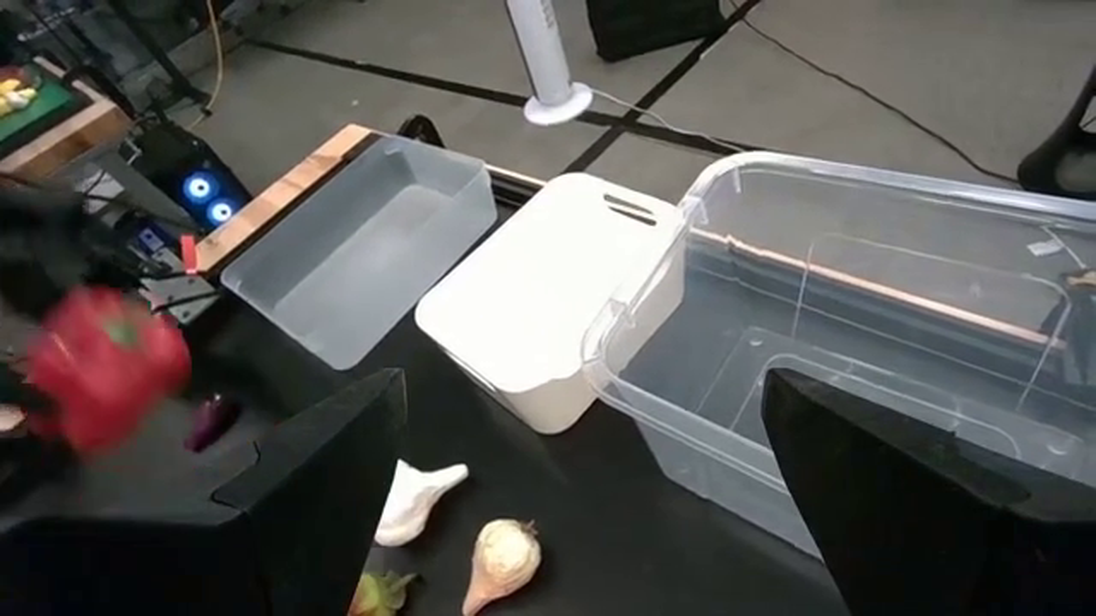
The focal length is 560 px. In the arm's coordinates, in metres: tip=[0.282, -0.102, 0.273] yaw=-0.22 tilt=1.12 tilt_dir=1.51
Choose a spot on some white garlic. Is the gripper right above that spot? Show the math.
White garlic: at (420, 486)
Where the gripper would land: below the picture
Error right in the picture: about -0.184 m
Error up in the picture: about 0.113 m
Picture right, in the arm's axes = (cos(yaw), sin(yaw)) = (cos(-0.22), sin(-0.22)) = (0.976, -0.218)
Picture up, in the arm's axes = (-sin(yaw), cos(yaw)) = (0.218, 0.976)
Move = error right * picture right + error up * picture up = -0.184 * (0.976, -0.218) + 0.113 * (0.218, 0.976) = (-0.155, 0.150) m
New position = tip + move = (0.282, -0.102) + (-0.155, 0.150) = (0.127, 0.048) m
Length of the move = sqrt((-0.155)^2 + 0.150^2) = 0.216 m
Lined up (within 0.02 m)? 0.216 >= 0.02, so no
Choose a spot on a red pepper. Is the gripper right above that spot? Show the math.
Red pepper: at (108, 360)
Where the gripper would land: below the picture
Error right in the picture: about -0.266 m
Error up in the picture: about 0.111 m
Picture right, in the arm's axes = (cos(yaw), sin(yaw)) = (cos(-0.22), sin(-0.22)) = (0.976, -0.218)
Picture up, in the arm's axes = (-sin(yaw), cos(yaw)) = (0.218, 0.976)
Move = error right * picture right + error up * picture up = -0.266 * (0.976, -0.218) + 0.111 * (0.218, 0.976) = (-0.235, 0.166) m
New position = tip + move = (0.282, -0.102) + (-0.235, 0.166) = (0.047, 0.064) m
Length of the move = sqrt((-0.235)^2 + 0.166^2) = 0.288 m
Lined up (within 0.02 m)? 0.288 >= 0.02, so no
